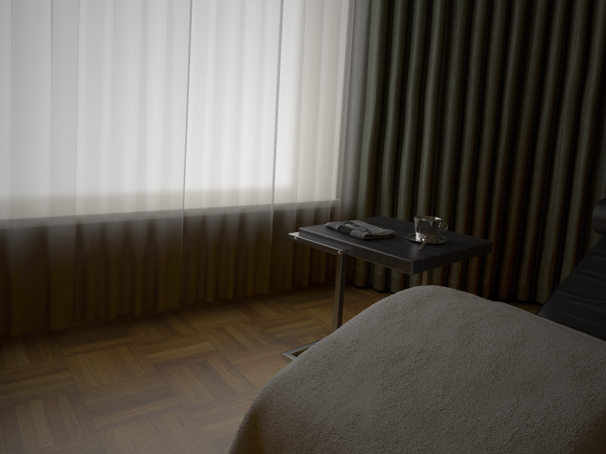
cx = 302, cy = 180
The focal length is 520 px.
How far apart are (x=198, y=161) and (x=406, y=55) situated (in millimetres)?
1220

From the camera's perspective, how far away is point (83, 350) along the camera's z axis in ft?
6.54

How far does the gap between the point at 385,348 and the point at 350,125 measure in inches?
69.5

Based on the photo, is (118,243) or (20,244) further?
(118,243)

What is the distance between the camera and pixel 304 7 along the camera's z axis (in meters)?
2.51

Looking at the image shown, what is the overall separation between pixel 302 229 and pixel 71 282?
96 centimetres

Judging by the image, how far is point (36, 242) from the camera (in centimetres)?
204

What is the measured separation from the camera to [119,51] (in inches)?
81.7

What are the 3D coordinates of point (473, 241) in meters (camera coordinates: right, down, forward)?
(0.62, 0.22, 1.89)

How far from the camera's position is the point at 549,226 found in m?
2.70

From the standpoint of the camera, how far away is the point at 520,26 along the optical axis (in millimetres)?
2560

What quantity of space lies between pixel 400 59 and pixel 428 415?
2.03 meters

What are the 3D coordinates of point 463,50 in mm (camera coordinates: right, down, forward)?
(802, -647, 2609)

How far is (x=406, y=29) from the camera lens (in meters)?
2.67

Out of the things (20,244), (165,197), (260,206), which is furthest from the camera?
(260,206)

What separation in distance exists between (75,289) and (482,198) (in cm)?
196

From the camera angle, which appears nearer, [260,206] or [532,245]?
[260,206]

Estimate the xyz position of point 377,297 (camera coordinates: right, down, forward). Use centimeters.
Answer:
(39, 62, 276)

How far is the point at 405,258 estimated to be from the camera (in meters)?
1.62

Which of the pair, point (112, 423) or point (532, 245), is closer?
point (112, 423)

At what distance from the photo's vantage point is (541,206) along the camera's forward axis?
2756 mm

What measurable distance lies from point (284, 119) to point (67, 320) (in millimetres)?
1310

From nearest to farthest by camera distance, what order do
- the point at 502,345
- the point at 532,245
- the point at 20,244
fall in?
the point at 502,345 < the point at 20,244 < the point at 532,245
